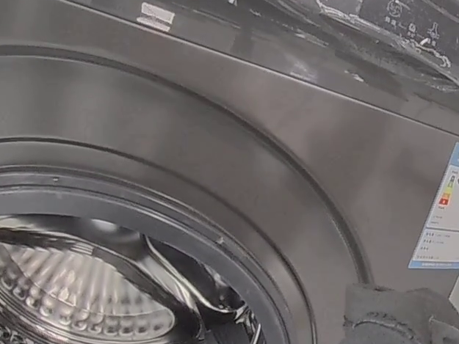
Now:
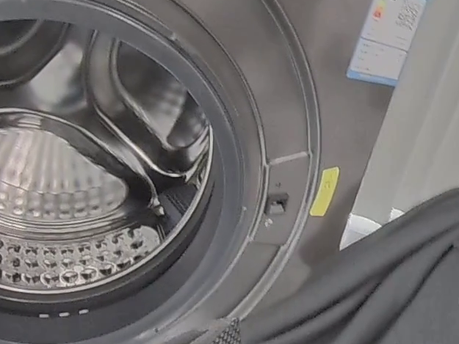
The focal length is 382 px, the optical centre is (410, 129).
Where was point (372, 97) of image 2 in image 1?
[434, 283]
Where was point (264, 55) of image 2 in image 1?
[317, 251]
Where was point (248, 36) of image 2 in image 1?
[301, 233]
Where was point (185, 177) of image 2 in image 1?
[236, 314]
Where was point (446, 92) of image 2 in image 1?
out of view
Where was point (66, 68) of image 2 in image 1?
hidden
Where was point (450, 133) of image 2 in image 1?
out of view
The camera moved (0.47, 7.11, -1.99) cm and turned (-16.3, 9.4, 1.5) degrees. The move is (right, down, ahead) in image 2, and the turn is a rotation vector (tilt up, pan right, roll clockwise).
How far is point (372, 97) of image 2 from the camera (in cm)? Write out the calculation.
In image 1: (434, 283)
Lens distortion: too large to triangulate
Depth by eye: about 36.7 cm
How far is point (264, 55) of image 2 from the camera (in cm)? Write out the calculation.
In image 1: (317, 251)
Lens distortion: too large to triangulate
Depth by eye: about 27.7 cm
